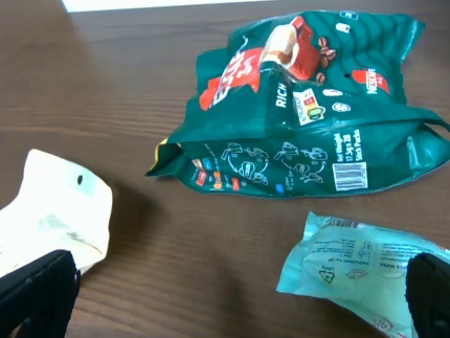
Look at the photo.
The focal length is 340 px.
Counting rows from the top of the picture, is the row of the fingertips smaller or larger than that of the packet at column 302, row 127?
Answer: larger
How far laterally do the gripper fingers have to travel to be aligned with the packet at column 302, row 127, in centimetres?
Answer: right 4.3 cm
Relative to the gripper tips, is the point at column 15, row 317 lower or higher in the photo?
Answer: lower
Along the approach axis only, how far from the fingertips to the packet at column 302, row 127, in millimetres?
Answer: 144 mm
